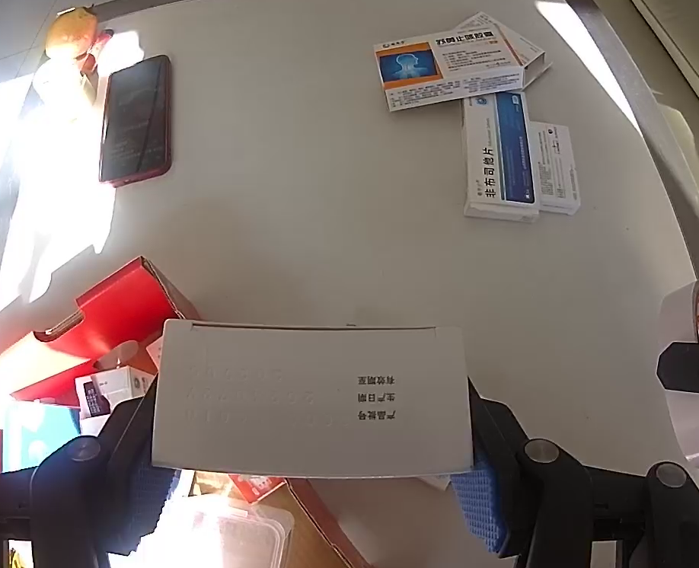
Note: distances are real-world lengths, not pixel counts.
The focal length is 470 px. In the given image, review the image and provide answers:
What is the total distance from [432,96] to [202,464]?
0.33m

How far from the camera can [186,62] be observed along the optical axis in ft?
1.39

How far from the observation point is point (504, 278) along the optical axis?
295 millimetres

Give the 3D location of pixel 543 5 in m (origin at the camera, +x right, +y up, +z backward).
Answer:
(0.230, 0.307, -0.425)

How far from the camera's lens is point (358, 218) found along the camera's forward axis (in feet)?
1.06

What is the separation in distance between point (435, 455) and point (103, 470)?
0.06 meters

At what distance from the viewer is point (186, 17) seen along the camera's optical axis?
454 millimetres

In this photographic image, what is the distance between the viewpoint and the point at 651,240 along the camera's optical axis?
29.0 cm

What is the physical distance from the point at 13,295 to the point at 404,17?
1.555 ft

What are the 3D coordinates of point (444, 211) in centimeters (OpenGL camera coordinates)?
(6.7, 5.0, -31.8)

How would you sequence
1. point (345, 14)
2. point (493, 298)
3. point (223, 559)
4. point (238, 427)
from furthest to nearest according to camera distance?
point (345, 14)
point (493, 298)
point (223, 559)
point (238, 427)

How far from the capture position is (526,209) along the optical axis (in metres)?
0.29

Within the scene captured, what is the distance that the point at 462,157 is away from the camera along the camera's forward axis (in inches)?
13.10

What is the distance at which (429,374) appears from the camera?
3.54 inches

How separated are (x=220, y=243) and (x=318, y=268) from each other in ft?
0.26

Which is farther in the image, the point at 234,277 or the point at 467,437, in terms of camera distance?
the point at 234,277

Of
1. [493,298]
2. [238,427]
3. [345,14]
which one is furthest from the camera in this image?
[345,14]

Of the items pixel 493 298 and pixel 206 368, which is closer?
pixel 206 368

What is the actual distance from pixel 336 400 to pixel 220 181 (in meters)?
0.31

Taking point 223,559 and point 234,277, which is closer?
point 223,559

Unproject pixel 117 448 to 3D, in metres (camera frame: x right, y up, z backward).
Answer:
(-0.043, -0.033, -0.076)

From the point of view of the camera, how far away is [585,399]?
261mm

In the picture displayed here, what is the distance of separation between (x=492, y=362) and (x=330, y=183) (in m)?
0.17
